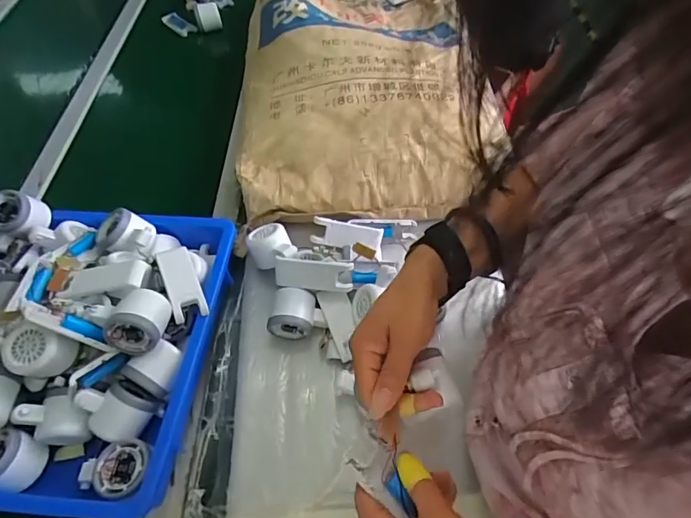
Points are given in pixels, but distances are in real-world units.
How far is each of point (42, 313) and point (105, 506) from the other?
0.665ft

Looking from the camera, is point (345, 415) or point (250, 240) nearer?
point (345, 415)

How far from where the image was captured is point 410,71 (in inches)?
28.52

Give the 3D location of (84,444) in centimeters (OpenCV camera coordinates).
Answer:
(-30.4, 21.5, 55.5)

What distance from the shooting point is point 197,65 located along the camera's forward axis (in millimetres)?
1180

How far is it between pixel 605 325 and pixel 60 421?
54.8 centimetres

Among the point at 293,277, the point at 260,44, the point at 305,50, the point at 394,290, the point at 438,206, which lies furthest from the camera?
the point at 260,44

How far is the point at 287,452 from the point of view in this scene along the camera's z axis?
1.792 feet

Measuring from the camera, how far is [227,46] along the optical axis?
1.097 m

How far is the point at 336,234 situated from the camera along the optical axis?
658mm

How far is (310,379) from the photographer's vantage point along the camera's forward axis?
0.591 m

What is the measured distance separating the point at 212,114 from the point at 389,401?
1.322m

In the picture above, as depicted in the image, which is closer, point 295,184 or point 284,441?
point 284,441

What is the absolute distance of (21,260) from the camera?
62.7cm

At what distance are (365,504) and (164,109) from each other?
142.8 cm

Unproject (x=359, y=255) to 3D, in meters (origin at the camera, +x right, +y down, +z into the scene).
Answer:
(0.018, -0.006, 0.595)

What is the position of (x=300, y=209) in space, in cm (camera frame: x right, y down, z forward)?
(-6.6, -7.3, 66.5)

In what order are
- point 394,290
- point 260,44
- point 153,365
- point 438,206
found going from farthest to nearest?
point 260,44 > point 438,206 > point 153,365 > point 394,290

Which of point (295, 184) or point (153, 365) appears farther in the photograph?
point (295, 184)

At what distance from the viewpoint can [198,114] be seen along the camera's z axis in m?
1.469

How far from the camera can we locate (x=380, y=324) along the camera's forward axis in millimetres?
360

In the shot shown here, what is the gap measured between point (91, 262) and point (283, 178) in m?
0.275

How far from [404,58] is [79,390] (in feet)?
2.203
